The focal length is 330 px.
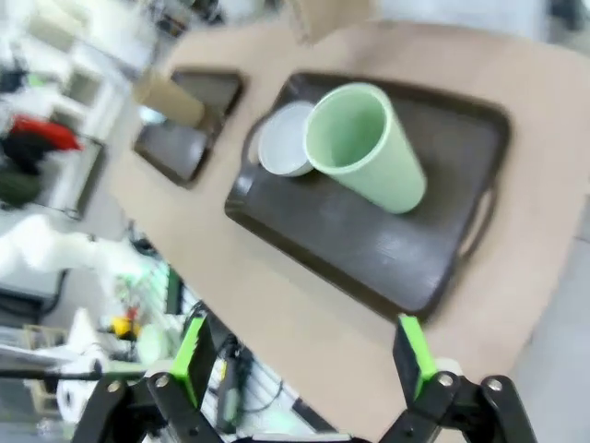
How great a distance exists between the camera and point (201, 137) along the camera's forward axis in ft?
2.317

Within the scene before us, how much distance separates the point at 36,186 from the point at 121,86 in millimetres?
1641

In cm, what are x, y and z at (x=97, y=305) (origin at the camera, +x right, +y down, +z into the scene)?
(-192.3, 72.0, 278.4)

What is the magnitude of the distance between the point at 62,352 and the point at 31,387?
91.22 inches

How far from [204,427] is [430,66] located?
506 mm

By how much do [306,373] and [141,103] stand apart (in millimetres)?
604

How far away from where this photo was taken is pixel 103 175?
3.402 meters

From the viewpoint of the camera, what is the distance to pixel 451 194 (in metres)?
0.370

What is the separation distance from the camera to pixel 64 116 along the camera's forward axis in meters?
3.188

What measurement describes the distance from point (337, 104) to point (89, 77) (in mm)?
4259

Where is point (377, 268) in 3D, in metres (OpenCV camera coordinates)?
(0.102, 0.047, 0.405)

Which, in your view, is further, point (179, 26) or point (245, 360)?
point (179, 26)

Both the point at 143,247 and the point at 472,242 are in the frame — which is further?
the point at 143,247

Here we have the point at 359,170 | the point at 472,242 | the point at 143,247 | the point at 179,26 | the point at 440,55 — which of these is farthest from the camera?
the point at 179,26

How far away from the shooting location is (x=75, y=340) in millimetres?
1101

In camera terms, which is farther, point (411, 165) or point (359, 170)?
point (411, 165)

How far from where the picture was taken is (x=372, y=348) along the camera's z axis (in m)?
0.388

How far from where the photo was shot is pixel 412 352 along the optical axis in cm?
10.9

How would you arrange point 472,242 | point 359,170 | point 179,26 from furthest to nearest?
point 179,26 → point 472,242 → point 359,170

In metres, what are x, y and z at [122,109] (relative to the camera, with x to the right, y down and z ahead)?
(-2.184, -1.523, 3.618)

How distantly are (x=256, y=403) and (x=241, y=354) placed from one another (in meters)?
0.111

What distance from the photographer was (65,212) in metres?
3.681

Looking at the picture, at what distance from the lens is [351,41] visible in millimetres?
522
